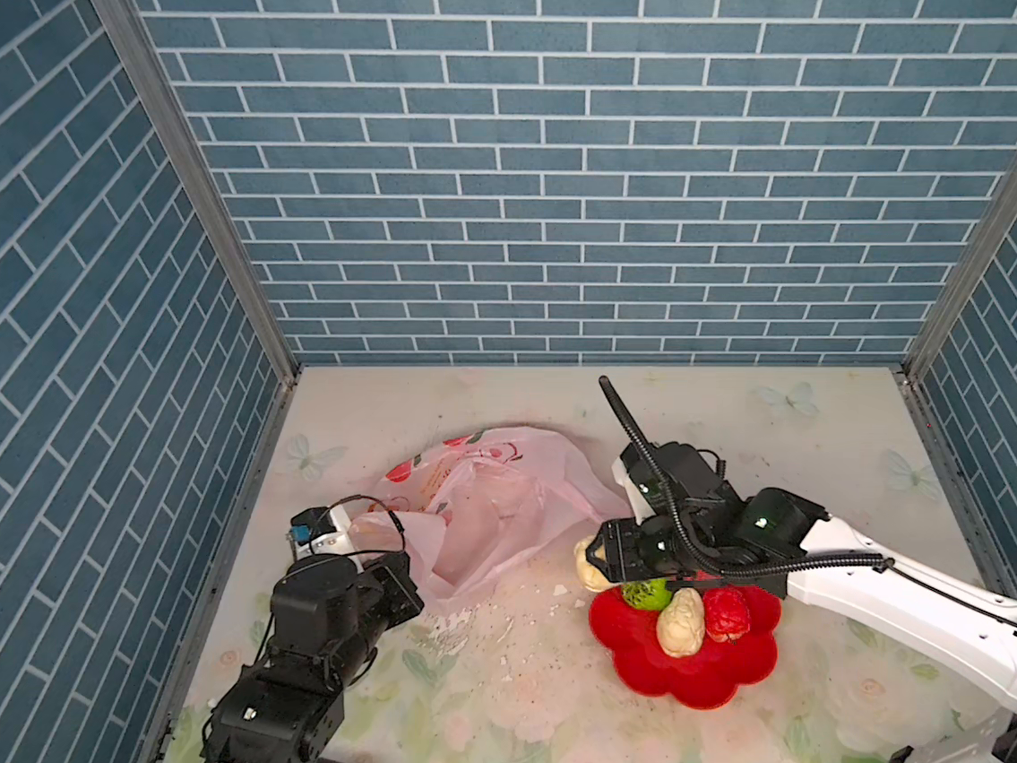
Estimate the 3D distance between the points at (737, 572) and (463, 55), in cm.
72.6
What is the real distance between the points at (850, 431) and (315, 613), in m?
0.948
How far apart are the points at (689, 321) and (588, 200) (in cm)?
30.9
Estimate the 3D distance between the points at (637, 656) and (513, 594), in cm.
19.6
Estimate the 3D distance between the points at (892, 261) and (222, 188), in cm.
106.7
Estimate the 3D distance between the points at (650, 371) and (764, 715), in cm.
62.0
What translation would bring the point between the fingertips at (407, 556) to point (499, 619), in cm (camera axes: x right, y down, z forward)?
8.7, 12.0, 16.2
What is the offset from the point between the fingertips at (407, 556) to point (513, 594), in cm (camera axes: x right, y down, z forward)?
10.5, 9.2, 18.7
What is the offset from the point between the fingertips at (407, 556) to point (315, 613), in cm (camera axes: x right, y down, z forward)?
-1.3, 0.0, -23.4
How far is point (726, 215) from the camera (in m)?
1.029
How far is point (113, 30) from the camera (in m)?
0.796
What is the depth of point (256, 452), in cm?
116.8
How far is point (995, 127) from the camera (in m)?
0.929
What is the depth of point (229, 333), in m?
1.078
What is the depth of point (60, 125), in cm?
72.3
